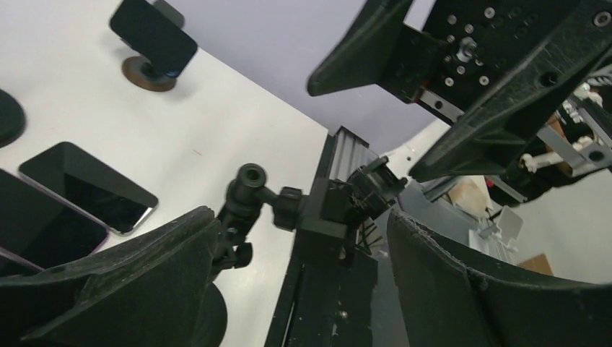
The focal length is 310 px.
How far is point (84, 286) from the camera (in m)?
0.065
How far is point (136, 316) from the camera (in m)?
0.084
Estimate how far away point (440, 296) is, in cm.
8.6
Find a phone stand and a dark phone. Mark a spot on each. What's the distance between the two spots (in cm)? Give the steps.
Phone stand: at (11, 111), depth ≈ 39.1 cm
Dark phone: at (154, 36), depth ≈ 50.9 cm
Difference across the image ≈ 19.1 cm
Depth difference = 50.9 − 39.1 = 11.8 cm
Distance = √(difference across the image² + depth difference²) = √(19.1² + 11.8²) = 22.5 cm
